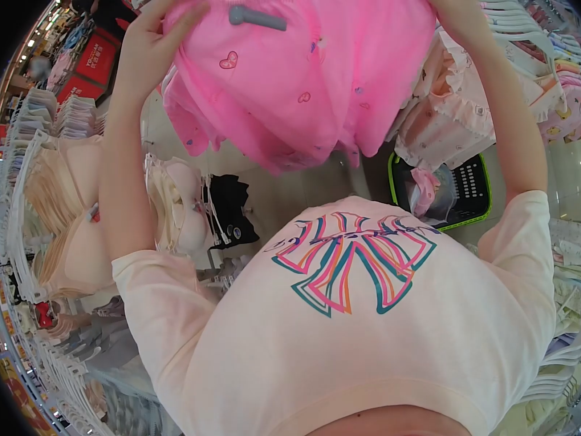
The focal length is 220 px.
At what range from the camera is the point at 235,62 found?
0.196 m

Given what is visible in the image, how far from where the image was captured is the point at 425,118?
22.30 inches

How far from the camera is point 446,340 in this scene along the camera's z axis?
0.402ft

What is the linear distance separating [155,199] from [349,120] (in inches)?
22.60

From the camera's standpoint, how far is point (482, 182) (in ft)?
2.499

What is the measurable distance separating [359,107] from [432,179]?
0.621m

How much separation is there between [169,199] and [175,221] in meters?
0.066

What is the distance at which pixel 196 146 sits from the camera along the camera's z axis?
1.600 ft

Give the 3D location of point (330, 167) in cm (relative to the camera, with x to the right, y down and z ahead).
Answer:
(24.2, -31.1, 132.0)

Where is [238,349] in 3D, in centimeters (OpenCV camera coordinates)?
(-4.5, 10.7, 15.7)

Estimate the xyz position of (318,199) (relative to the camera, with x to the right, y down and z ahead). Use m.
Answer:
(0.162, -0.110, 1.312)

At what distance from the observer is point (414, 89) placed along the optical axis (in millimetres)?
421

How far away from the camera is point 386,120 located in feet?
1.330

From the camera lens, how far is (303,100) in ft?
1.032

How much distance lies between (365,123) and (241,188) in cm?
71.6

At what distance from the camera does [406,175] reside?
80.7 cm
